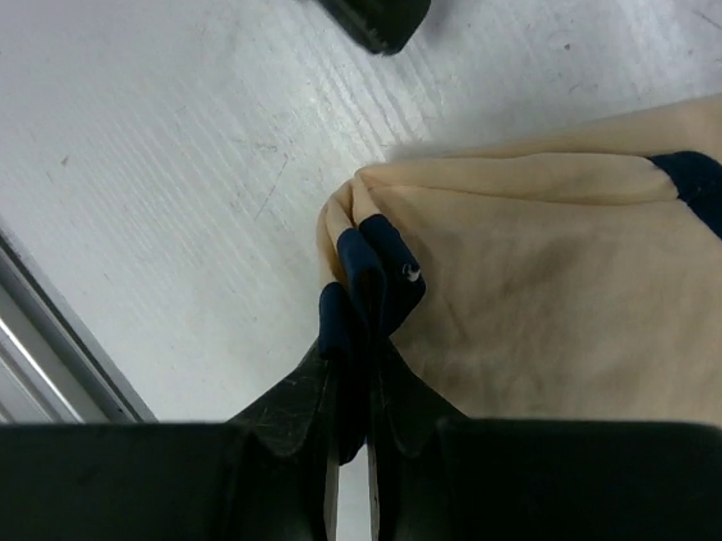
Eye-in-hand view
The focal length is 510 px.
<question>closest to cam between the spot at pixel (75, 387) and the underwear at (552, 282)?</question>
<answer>underwear at (552, 282)</answer>
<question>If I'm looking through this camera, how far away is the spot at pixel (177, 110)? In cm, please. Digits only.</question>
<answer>14.3</answer>
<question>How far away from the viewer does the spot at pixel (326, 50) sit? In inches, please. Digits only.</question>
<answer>4.9</answer>
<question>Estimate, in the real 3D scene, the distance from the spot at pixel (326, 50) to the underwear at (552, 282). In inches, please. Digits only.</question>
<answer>3.1</answer>
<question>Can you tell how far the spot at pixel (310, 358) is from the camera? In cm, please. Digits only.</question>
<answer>11.5</answer>
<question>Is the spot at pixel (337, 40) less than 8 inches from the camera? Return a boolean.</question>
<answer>true</answer>
